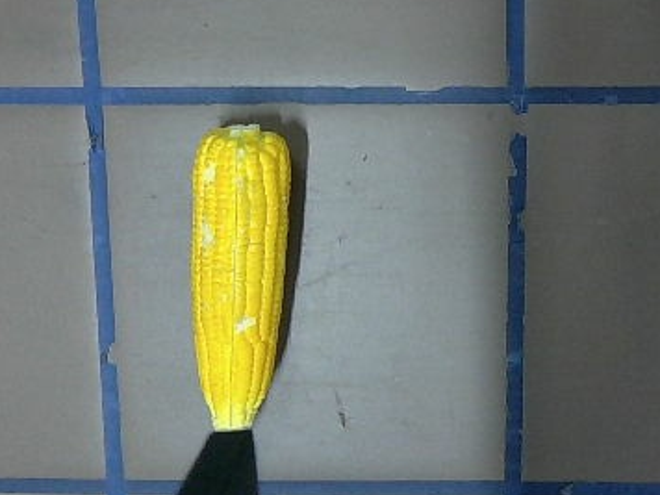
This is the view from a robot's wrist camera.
**How far forward along the gripper's pointing direction does the corn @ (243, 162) sit relative to the gripper's fingertips? Tell me briefly.**
Approximately 28.6 cm.

**What's the horizontal offset of the corn from the tool tip in this view? Tell me briefly.**
11.8 cm left.

**In the wrist-mounted camera's frame, is an up or a down shift needed to point at the corn? Tell me briefly.**
The gripper should go up.

